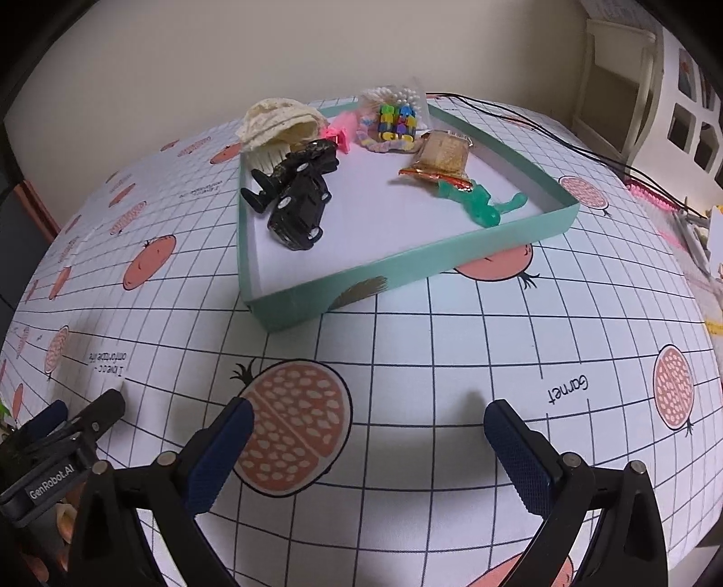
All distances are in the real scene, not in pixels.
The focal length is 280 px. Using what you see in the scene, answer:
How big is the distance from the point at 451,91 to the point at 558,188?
0.443 metres

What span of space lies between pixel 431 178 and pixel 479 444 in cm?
17.7

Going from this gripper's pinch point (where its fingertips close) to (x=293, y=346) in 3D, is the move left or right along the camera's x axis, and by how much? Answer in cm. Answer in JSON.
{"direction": "left", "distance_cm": 3.9}

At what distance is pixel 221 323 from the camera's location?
15.5cm

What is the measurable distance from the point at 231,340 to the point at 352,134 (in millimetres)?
248

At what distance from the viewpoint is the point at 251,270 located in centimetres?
16.6

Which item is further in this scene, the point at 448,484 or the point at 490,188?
the point at 490,188

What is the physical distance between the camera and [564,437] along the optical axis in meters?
0.101

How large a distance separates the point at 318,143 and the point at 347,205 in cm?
7.4

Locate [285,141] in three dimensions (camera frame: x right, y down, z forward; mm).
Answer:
(-72, -157, 205)

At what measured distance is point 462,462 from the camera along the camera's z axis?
0.104 metres

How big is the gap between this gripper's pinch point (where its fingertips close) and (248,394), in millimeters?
61

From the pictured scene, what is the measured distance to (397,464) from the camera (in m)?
0.107

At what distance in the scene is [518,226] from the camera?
5.53 inches

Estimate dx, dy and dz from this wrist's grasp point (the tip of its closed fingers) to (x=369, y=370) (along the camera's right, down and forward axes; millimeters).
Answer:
(1, -11, 2)

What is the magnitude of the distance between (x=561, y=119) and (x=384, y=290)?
0.651 m

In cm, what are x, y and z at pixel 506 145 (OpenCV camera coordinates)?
(12.6, -15.4, 19.1)

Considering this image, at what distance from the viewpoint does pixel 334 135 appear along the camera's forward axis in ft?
0.771

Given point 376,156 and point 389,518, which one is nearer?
point 389,518

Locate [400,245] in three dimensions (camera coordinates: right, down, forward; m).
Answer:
(0.022, -0.045, 0.171)

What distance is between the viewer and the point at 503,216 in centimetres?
17.9

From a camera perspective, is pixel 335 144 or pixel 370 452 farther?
pixel 335 144

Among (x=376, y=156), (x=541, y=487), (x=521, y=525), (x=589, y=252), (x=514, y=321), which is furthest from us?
(x=376, y=156)

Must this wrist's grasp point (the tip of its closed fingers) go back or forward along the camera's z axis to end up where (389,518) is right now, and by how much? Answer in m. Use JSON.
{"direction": "back", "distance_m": 0.035}

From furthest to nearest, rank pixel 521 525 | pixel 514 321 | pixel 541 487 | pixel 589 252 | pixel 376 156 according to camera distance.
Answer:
pixel 376 156
pixel 589 252
pixel 514 321
pixel 521 525
pixel 541 487

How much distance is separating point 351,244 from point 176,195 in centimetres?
27.2

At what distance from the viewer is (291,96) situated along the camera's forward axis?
0.436m
